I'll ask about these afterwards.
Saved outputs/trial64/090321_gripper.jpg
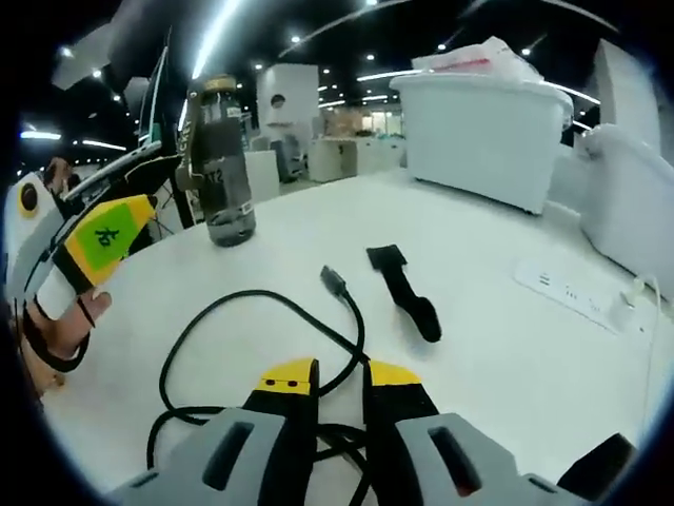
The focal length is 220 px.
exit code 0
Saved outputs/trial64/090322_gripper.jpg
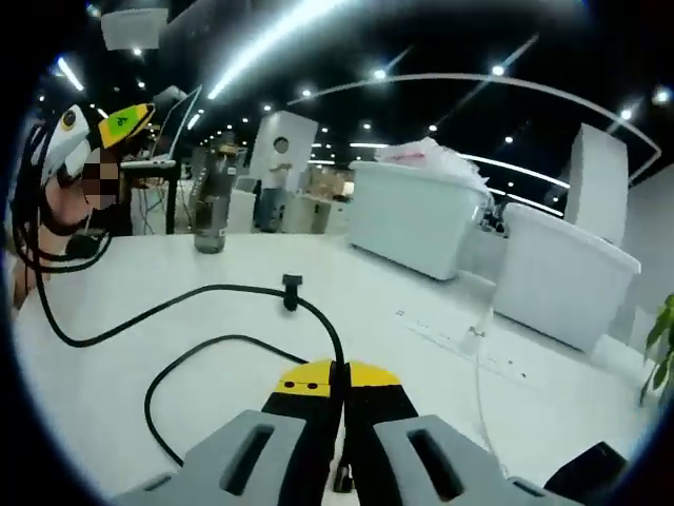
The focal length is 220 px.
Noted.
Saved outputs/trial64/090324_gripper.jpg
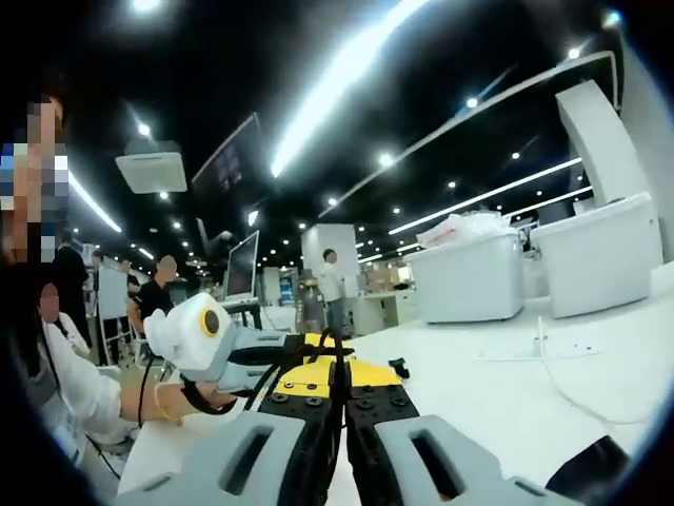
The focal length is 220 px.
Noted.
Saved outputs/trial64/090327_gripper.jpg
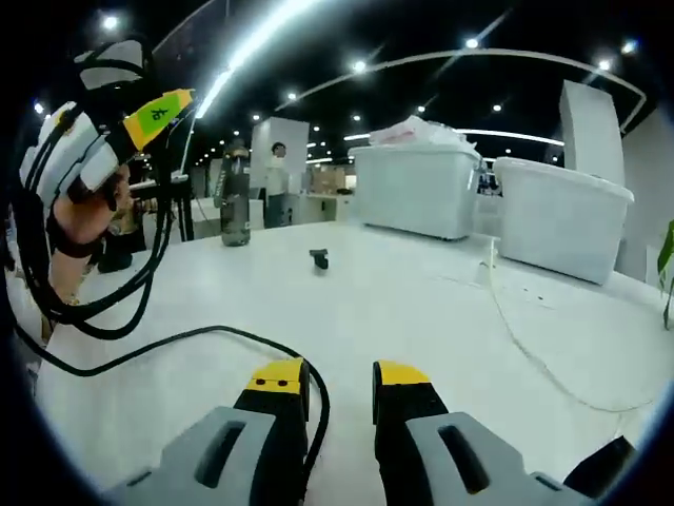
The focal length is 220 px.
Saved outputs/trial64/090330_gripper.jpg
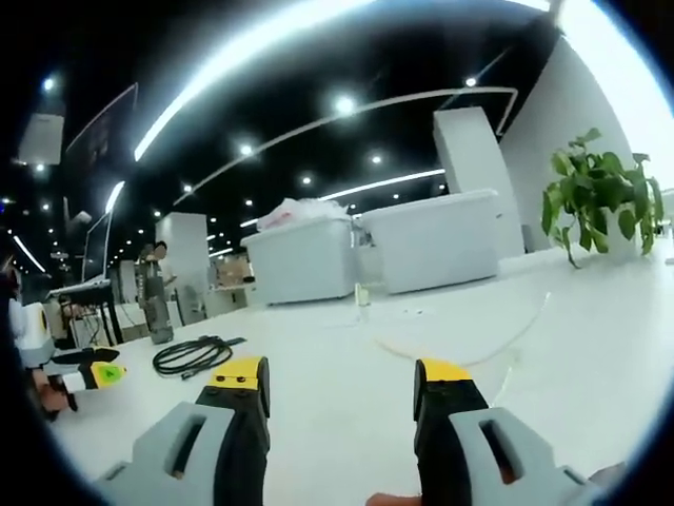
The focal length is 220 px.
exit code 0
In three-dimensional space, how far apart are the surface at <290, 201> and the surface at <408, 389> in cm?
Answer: That's roughly 65.7 centimetres.
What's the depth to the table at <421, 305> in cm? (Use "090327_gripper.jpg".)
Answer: The camera is 24.8 centimetres from the table at <421, 305>.
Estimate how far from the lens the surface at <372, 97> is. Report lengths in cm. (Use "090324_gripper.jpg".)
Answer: About 215.3 centimetres.
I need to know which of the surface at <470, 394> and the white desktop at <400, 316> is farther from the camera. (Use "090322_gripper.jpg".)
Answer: The white desktop at <400, 316> is further away.
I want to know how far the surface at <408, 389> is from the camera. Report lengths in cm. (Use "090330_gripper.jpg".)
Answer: That's 16.8 centimetres.
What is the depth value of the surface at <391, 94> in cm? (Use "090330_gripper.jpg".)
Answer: That's 240.1 centimetres.
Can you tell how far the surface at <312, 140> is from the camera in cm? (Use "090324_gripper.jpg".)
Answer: Close to 285.7 centimetres.
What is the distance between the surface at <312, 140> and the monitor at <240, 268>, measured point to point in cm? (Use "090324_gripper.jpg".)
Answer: Just about 261.2 centimetres.
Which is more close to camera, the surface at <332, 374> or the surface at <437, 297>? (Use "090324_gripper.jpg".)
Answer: The surface at <332, 374>.
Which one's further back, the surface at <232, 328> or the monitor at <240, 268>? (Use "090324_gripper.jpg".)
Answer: It's the monitor at <240, 268>.
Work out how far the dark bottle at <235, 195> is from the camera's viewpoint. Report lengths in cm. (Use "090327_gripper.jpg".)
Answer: Depth: 43.0 centimetres.
